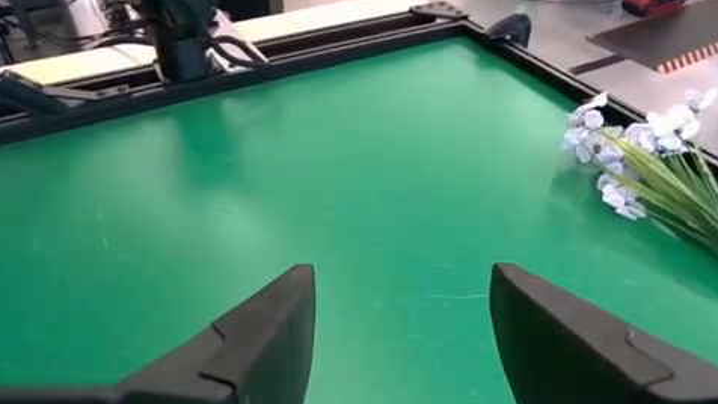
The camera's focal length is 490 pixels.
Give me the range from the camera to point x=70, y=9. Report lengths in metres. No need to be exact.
2.53 m from the camera.
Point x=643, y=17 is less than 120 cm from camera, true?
no
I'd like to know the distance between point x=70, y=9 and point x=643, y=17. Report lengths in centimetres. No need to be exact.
approx 320 cm
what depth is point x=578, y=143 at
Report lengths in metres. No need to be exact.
0.42 m, roughly.
